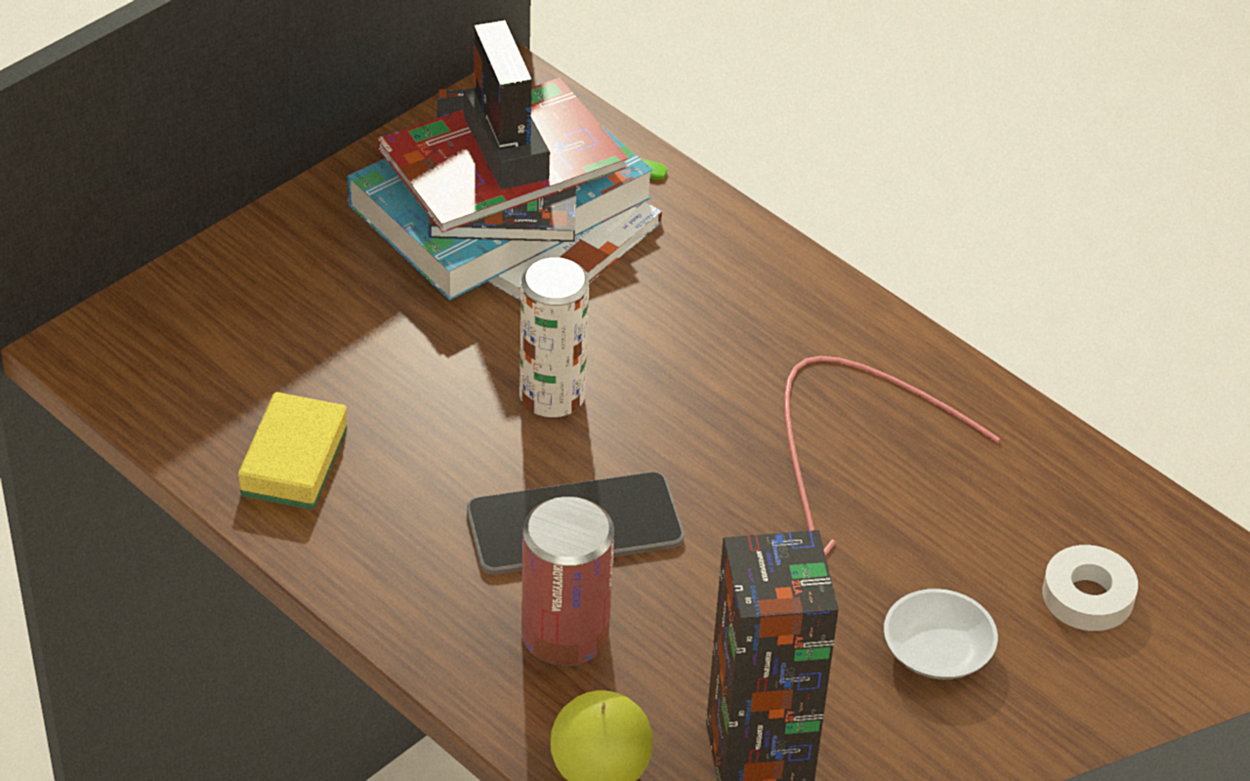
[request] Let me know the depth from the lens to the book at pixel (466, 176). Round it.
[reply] 2.4 m
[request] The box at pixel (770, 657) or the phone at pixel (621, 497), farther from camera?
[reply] the phone
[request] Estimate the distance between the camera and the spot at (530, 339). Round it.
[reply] 2.2 m
